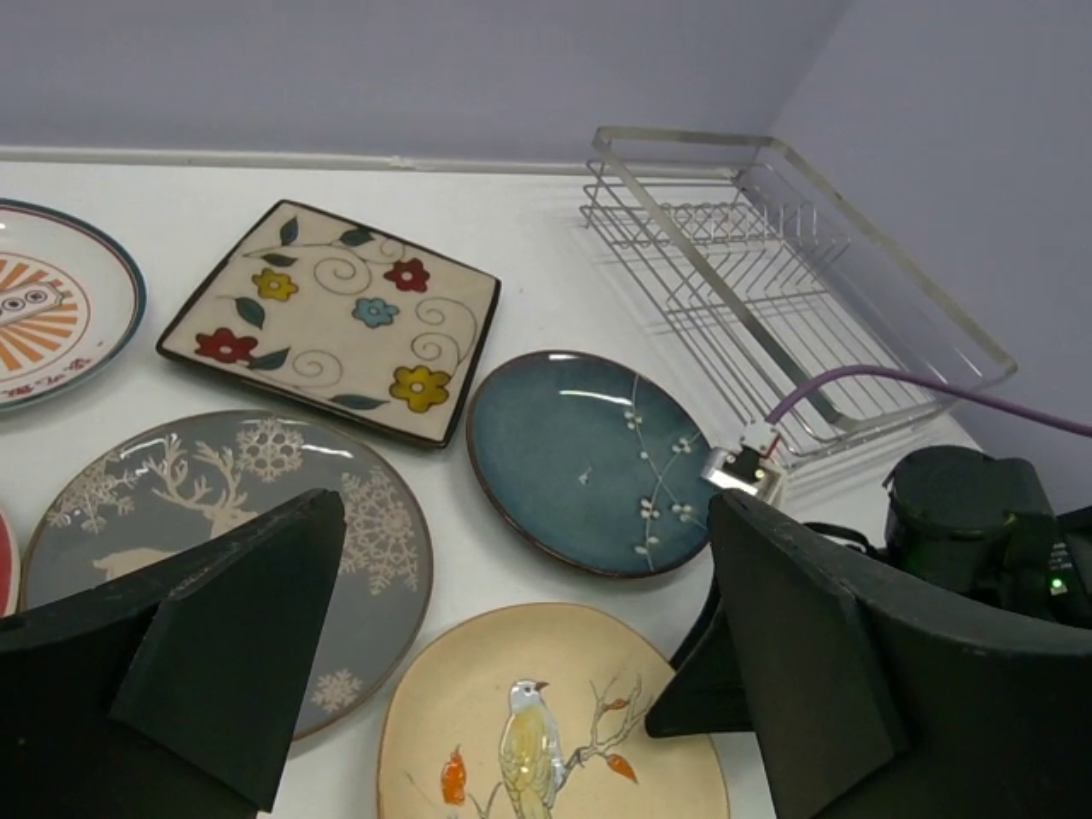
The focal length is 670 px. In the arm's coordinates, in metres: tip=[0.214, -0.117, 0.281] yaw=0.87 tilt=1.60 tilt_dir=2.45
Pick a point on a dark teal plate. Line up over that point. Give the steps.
Dark teal plate: pixel (586, 453)
Going straight down, the gripper lands at: (370, 780)
Error right in the image ≈ 0.131 m
Error up in the image ≈ 0.245 m
Image right, in the arm's axes = (cos(yaw), sin(yaw)) = (cos(0.87), sin(0.87)) = (0.645, 0.764)
Image up, in the arm's axes = (-sin(yaw), cos(yaw)) = (-0.764, 0.645)
Move = error right × image right + error up × image up = 0.131 × (0.645, 0.764) + 0.245 × (-0.764, 0.645) = (-0.103, 0.258) m
Goal = tip + move = (0.214, -0.117) + (-0.103, 0.258) = (0.111, 0.141) m
Distance to move = √((-0.103)² + 0.258²) = 0.278 m
Lined up before the move (within 0.02 m)? 0.278 ≥ 0.02, so no
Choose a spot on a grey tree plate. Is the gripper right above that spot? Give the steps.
Grey tree plate: pixel (191, 478)
Going straight down, the gripper lands at: (370, 780)
Error right in the image ≈ -0.135 m
Error up in the image ≈ 0.156 m
Image right, in the arm's axes = (cos(yaw), sin(yaw)) = (cos(0.87), sin(0.87)) = (0.645, 0.764)
Image up, in the arm's axes = (-sin(yaw), cos(yaw)) = (-0.764, 0.645)
Move = error right × image right + error up × image up = -0.135 × (0.645, 0.764) + 0.156 × (-0.764, 0.645) = (-0.206, -0.003) m
Goal = tip + move = (0.214, -0.117) + (-0.206, -0.003) = (0.008, -0.120) m
Distance to move = √((-0.206)² + (-0.003)²) = 0.206 m
Lined up (within 0.02 m)? 0.206 ≥ 0.02, so no
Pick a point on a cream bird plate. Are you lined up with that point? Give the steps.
Cream bird plate: pixel (517, 715)
Going straight down, the gripper lands at: (370, 780)
Error right in the image ≈ 0.081 m
Error up in the image ≈ 0.041 m
Image right, in the arm's axes = (cos(yaw), sin(yaw)) = (cos(0.87), sin(0.87)) = (0.645, 0.764)
Image up, in the arm's axes = (-sin(yaw), cos(yaw)) = (-0.764, 0.645)
Move = error right × image right + error up × image up = 0.081 × (0.645, 0.764) + 0.041 × (-0.764, 0.645) = (0.021, 0.088) m
Goal = tip + move = (0.214, -0.117) + (0.021, 0.088) = (0.235, -0.029) m
Distance to move = √(0.021² + 0.088²) = 0.090 m
Lined up (within 0.02 m)? 0.090 ≥ 0.02, so no
